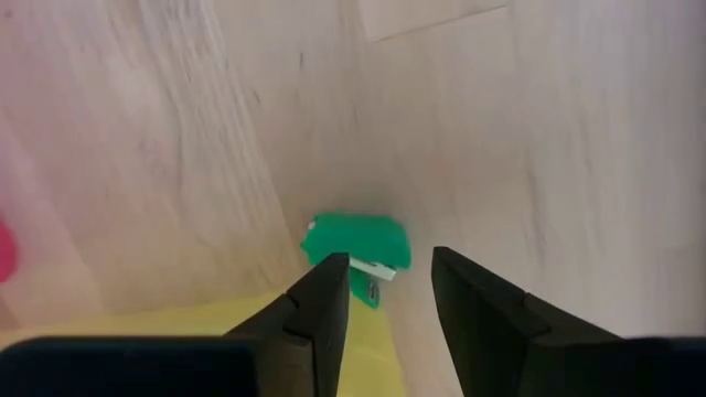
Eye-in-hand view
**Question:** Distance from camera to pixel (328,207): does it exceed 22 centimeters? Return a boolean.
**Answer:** False

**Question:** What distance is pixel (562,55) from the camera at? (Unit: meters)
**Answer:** 0.117 meters

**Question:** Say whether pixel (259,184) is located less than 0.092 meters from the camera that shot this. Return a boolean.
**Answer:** False

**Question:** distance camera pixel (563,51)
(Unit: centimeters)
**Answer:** 11.6 centimeters

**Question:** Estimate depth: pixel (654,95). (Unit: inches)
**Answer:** 4.7 inches

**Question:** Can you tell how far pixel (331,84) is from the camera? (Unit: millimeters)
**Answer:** 124 millimeters

